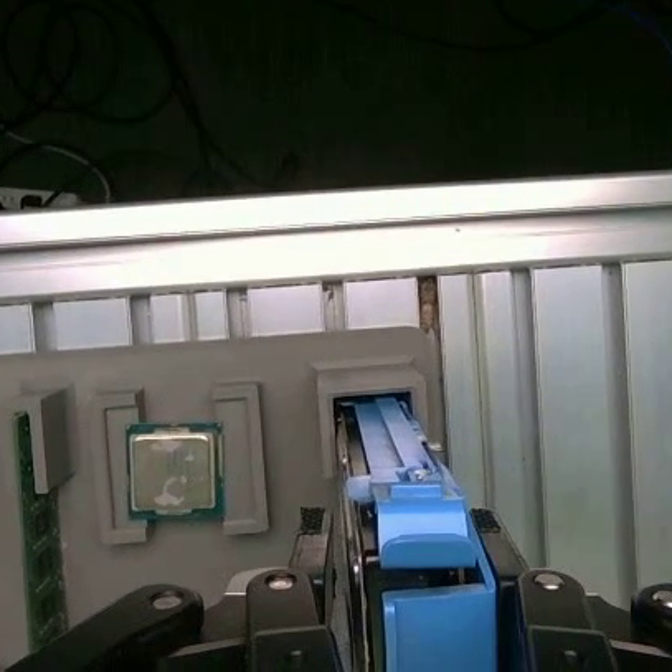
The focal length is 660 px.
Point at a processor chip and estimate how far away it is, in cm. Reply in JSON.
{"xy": [175, 473], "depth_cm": 25.1}
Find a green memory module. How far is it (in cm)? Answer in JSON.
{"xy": [38, 539], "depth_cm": 24.3}
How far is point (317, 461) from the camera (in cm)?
26.4
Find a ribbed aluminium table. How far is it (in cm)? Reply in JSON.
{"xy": [631, 423], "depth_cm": 28.2}
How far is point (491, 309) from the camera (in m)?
0.28
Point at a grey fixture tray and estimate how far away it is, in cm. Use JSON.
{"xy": [284, 357], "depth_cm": 26.5}
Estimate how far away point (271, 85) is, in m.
1.09
